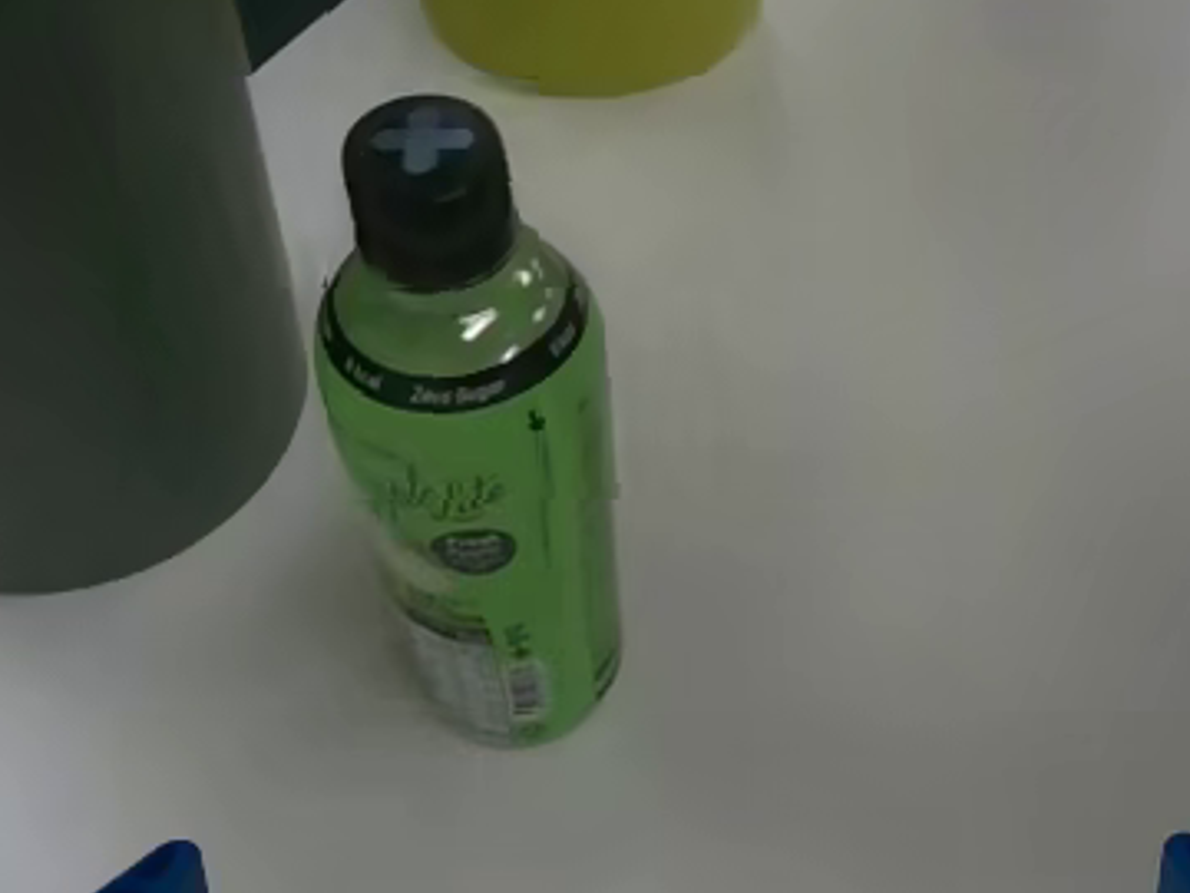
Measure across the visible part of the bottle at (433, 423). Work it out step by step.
Physical size ≈ 5.9 cm
Endpoints: (332, 430), (606, 412)
Apparent size = √((606 − 332)² + (430 − 412)²) = 275 px
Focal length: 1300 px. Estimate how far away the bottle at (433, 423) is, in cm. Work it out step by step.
Distance from the camera = focal length × physical size / apparent size = 1300 × 5.9 / 275 = 27.9 cm
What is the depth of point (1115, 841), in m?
0.38
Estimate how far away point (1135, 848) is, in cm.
38.0
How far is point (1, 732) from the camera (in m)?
0.39
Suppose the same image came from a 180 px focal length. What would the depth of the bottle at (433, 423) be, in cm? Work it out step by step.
Distance from the camera = focal length × physical size / apparent size = 180 × 5.9 / 275 = 3.9 cm
